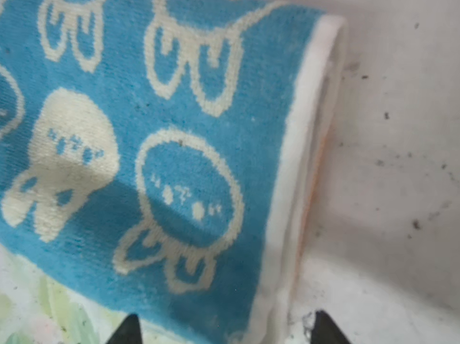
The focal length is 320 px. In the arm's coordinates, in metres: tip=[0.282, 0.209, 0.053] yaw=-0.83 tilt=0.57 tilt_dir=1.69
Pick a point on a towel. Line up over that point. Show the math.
Towel: at (118, 115)
Spot straight below the gripper: (252, 290)
Offset right in the image ≈ -0.058 m
Offset up in the image ≈ 0.055 m
Image right, in the arm's axes = (cos(yaw), sin(yaw)) = (cos(-0.83), sin(-0.83)) = (0.675, -0.738)
Image up, in the arm's axes = (-sin(yaw), cos(yaw)) = (0.738, 0.675)
Move = offset right × image right + offset up × image up = -0.058 × (0.675, -0.738) + 0.055 × (0.738, 0.675) = (0.001, 0.080) m
New position = tip + move = (0.282, 0.209) + (0.001, 0.080) = (0.283, 0.289) m
Distance to move = √(0.001² + 0.080²) = 0.080 m
Already lined up (within 0.02 m)? 0.080 ≥ 0.02, so no
